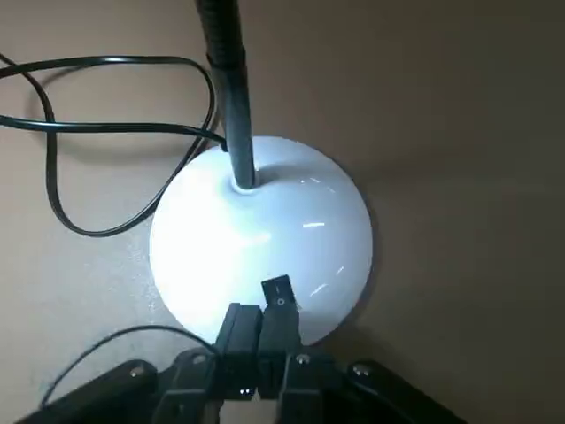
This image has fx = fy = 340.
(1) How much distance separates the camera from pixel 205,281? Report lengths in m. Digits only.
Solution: 0.204
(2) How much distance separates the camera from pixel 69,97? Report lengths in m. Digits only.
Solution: 0.245
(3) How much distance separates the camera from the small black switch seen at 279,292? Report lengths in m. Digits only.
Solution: 0.184
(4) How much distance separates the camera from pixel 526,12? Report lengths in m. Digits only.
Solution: 0.277
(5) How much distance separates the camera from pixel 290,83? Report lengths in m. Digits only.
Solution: 0.253
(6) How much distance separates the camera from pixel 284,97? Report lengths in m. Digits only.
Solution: 0.250
